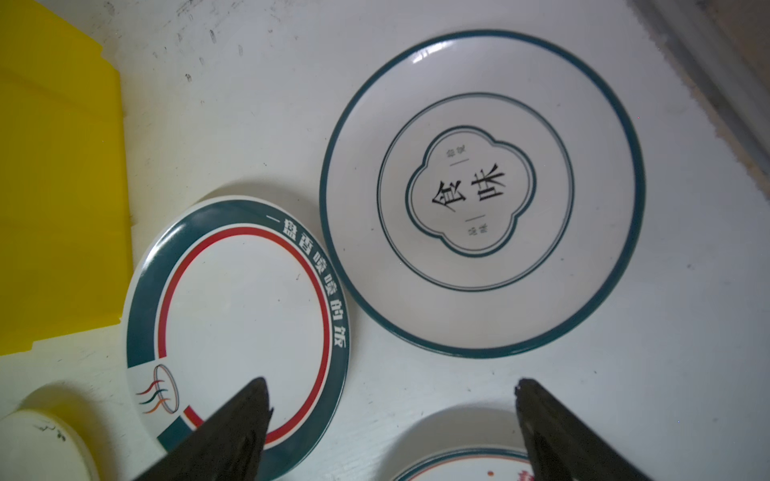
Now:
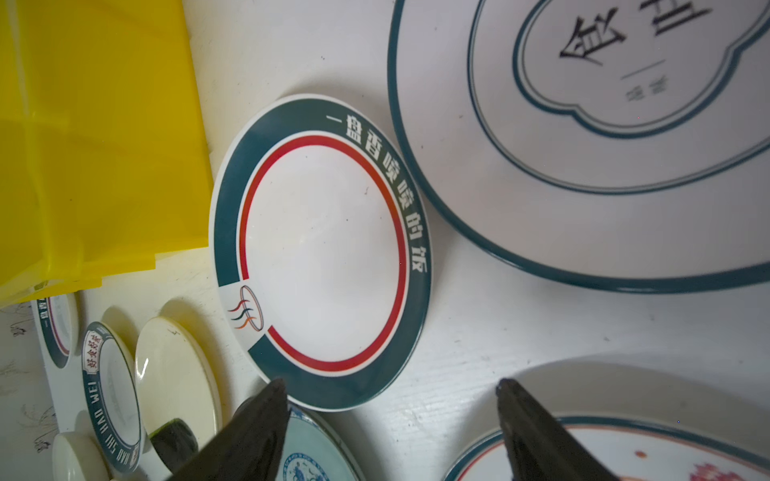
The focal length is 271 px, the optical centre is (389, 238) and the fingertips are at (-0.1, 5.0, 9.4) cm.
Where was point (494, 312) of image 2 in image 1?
[396, 377]
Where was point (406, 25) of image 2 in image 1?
[334, 166]
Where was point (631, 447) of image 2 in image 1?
[485, 469]
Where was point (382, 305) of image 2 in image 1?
[306, 377]
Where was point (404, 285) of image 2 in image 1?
[327, 358]
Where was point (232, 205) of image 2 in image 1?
[156, 283]
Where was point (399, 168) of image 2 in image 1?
[326, 265]
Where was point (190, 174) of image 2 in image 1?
[108, 251]
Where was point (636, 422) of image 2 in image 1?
[488, 449]
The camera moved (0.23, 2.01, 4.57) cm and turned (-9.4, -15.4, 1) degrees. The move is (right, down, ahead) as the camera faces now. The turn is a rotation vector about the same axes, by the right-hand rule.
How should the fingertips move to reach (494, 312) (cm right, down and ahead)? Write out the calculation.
In image 1: (396, 377)
Lens distortion: small
Without the rotation = (396, 377) rotated by (9.4, 15.4, -1) degrees = (470, 328)
Shift in x = 470 - 494 = -24 px
Pixels from centre = 470 - 389 = 81 px
Depth = (focal length * move right - pixels from centre * move ahead) / shift = (271 * 0.23 - 81 * 4.57) / (-24) = (62.33 - 370.17) / (-24) = -307.84 / (-24) = 12.8 cm
Right of the camera ≈ 4.9 cm
Down from the camera ≈ 3.3 cm
From the fingertips = (right, down, depth) - fingertips = (4.9, 3.3, 12.8) - (-0.1, 5.0, 9.4) = (5.0, -1.7, 3.4) cm
Between the fingers? no
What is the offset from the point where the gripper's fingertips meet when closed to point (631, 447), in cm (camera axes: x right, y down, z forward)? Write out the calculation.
In image 1: (485, 469)
Lens distortion: small
Without the rotation = (485, 469) rotated by (9.4, 15.4, -1) degrees = (563, 423)
Shift in x = 563 - 631 = -68 px
Pixels from centre = 563 - 389 = 174 px
Depth = (focal length * move right - pixels from centre * move ahead) / shift = (271 * 0.23 - 174 * 4.57) / (-68) = (62.33 - 795.18) / (-68) = -732.85 / (-68) = 10.8 cm
Right of the camera ≈ 9.7 cm
Down from the camera ≈ 7.9 cm
From the fingertips = (right, down, depth) - fingertips = (9.7, 7.9, 10.8) - (-0.1, 5.0, 9.4) = (9.8, 2.9, 1.4) cm
Between the fingers? no
